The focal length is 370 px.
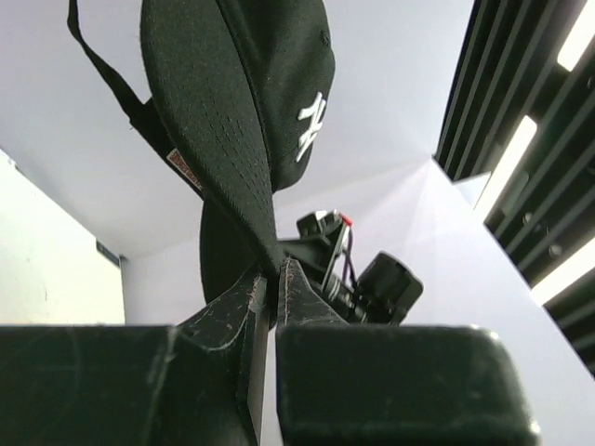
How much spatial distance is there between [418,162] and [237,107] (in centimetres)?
104.2

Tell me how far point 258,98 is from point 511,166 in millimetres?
2723

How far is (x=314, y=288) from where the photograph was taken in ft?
1.187

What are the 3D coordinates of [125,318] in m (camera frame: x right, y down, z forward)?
(-0.422, 0.235, 0.931)

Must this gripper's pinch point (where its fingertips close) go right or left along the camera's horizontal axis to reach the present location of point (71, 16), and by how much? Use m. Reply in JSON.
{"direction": "left", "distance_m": 0.329}

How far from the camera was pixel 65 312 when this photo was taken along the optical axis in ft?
2.238

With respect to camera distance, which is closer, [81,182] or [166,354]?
[166,354]

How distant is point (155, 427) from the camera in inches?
1.43

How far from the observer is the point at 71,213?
838mm

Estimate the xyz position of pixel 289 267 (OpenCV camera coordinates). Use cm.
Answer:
(0.0, 1.4, 13.1)

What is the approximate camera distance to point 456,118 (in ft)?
9.312

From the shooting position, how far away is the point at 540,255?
2.511 metres

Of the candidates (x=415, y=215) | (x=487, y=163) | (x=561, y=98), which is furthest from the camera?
(x=487, y=163)

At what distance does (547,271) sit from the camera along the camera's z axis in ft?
8.253

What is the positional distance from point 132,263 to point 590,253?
240.8 centimetres

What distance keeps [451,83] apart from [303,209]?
0.499 metres

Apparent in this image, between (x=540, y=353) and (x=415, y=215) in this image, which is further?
(x=415, y=215)

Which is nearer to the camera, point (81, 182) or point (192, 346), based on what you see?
point (192, 346)

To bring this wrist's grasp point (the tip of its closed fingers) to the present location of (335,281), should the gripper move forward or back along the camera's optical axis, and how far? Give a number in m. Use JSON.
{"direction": "forward", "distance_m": 0.263}

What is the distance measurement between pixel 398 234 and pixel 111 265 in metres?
0.752

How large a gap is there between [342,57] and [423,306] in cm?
58.9

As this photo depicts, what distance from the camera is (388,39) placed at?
74.9 cm

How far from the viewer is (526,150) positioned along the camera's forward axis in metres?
2.239

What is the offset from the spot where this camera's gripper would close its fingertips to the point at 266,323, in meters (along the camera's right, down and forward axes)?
(-0.003, 0.015, -0.030)

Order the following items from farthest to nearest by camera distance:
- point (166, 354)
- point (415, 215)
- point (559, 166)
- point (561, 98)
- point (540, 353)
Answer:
point (559, 166)
point (561, 98)
point (415, 215)
point (540, 353)
point (166, 354)

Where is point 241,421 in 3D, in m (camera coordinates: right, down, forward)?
(-0.010, 0.039, 0.073)

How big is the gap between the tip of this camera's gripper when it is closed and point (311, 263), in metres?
0.228
